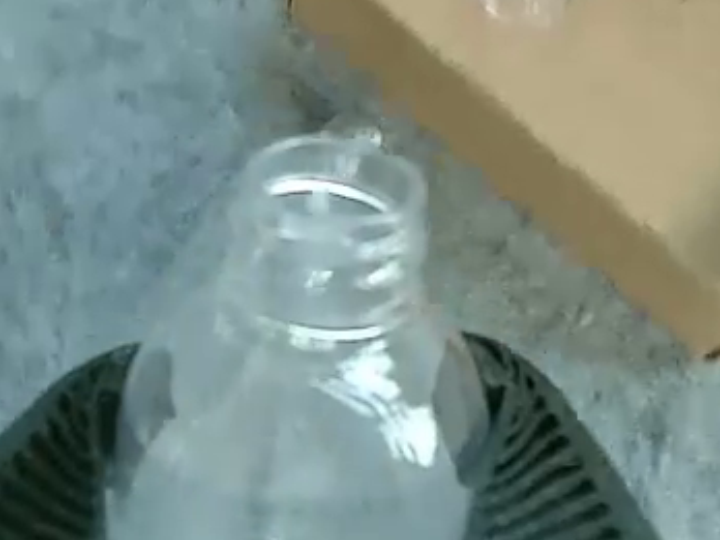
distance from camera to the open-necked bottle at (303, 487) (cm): 12.3
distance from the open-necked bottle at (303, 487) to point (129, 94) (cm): 15.9
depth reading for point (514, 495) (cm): 10.1
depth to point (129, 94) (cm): 25.1
